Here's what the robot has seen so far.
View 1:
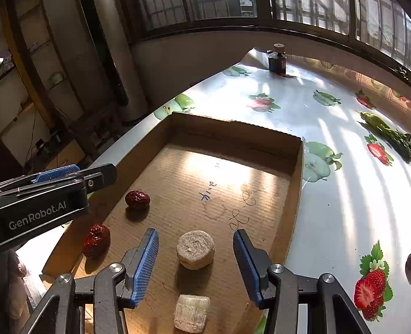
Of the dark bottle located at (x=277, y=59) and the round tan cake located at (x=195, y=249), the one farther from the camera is the dark bottle.
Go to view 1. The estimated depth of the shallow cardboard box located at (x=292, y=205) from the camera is 6.1 in.
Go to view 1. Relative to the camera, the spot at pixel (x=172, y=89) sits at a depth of 65.6 in.
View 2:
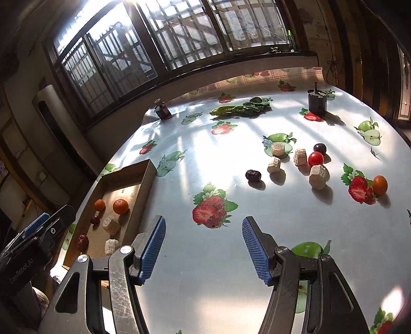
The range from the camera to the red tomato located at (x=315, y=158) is 8.2 in.
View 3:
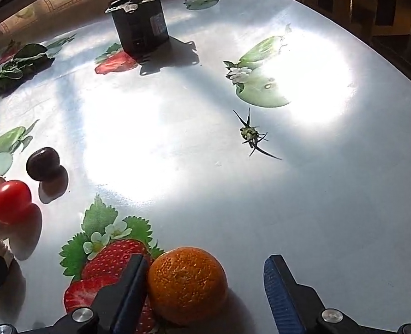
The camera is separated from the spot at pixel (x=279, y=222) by 5.3 in.
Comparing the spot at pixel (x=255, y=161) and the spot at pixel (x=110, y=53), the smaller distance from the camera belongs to the spot at pixel (x=255, y=161).
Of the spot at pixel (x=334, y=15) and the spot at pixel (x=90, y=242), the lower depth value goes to the spot at pixel (x=90, y=242).
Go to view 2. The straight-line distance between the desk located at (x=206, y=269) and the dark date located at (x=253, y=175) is 6.2 in.
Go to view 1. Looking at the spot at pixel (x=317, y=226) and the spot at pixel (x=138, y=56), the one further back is the spot at pixel (x=138, y=56).
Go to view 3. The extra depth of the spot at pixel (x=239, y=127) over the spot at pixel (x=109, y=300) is 4.1 in.
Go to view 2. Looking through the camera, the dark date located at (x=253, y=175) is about 9.6 in away.
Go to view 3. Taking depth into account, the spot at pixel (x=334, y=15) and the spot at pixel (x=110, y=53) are 43.6 in apart.
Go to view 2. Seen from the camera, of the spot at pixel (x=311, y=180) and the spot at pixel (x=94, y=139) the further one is the spot at pixel (x=94, y=139).
